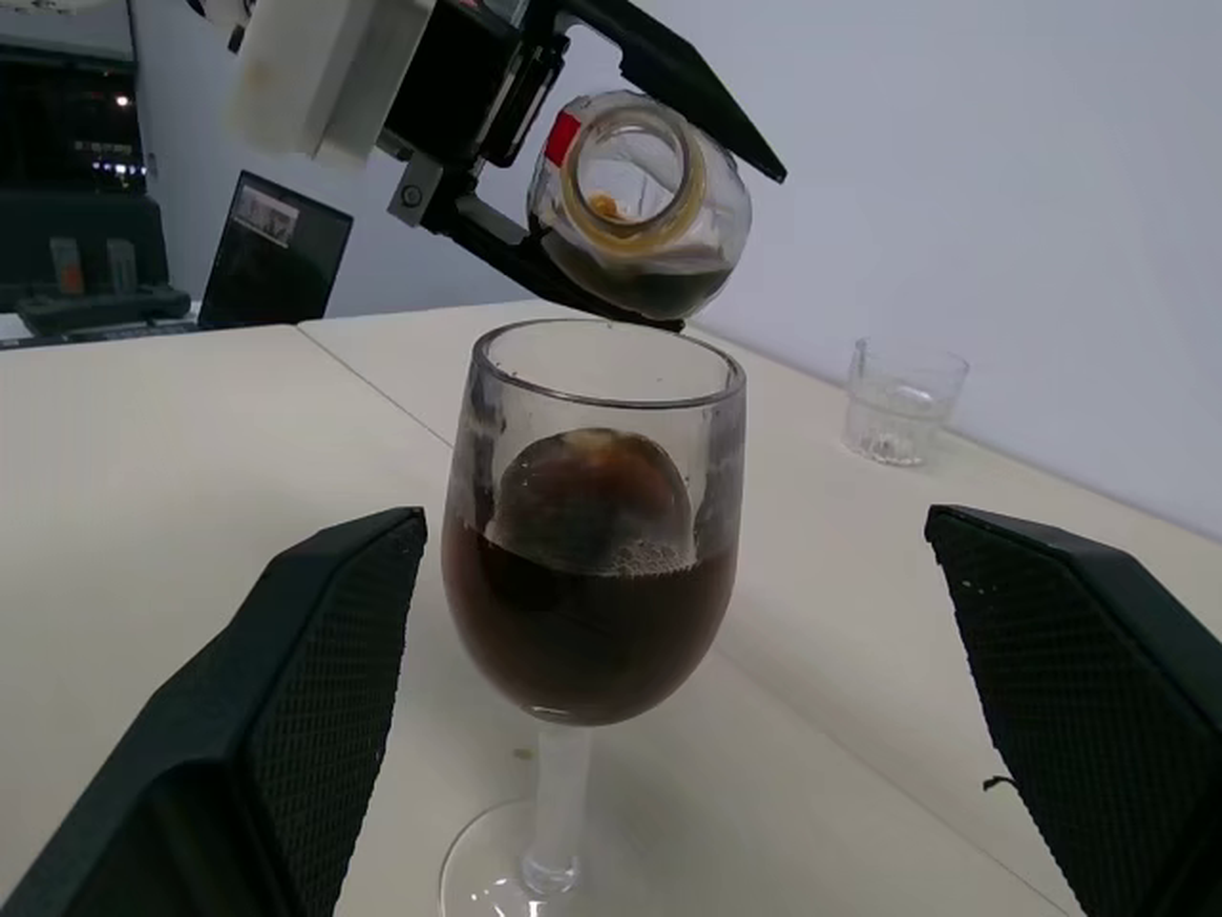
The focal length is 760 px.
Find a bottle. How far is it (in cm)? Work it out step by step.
Location: (634, 151)
Edge pixels: (596, 293), (683, 118)
Apparent span = sqrt((683 - 596)^2 + (293 - 118)^2) = 195 px
Actual span ≈ 4.5 cm
Depth = focal length * actual span / apparent span = 760 * 4.5 / 195 = 17.5 cm
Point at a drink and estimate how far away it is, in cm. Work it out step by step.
Location: (583, 648)
Edge pixels: (453, 613), (711, 643)
Apparent span = sqrt((711 - 453)^2 + (643 - 613)^2) = 260 px
Actual span ≈ 6.0 cm
Depth = focal length * actual span / apparent span = 760 * 6.0 / 260 = 17.5 cm
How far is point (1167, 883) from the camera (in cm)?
6.3
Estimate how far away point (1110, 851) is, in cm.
6.8
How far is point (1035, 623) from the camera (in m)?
0.078
